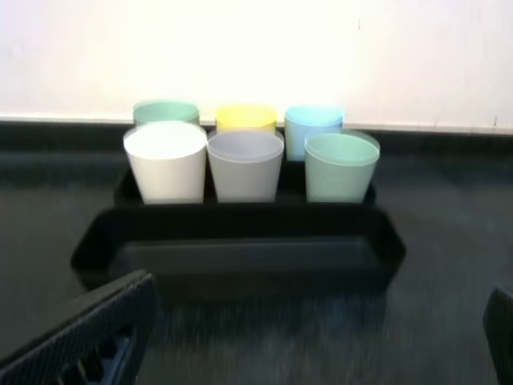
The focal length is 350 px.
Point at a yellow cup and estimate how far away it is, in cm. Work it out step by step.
Pixel: (238, 117)
Edges: (216, 117), (276, 118)
Size in the image = √((276 − 216)² + (118 − 117)²) = 60 px
Actual size ≈ 6.9 cm
Depth = focal length × actual size / size in the image = 350 × 6.9 / 60 = 40.2 cm
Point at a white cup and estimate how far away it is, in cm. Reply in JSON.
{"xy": [165, 144], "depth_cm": 36.0}
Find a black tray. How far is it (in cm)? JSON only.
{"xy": [221, 251], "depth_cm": 32.8}
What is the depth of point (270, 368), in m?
0.234
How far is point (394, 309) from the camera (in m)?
0.286
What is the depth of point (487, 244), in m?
0.372
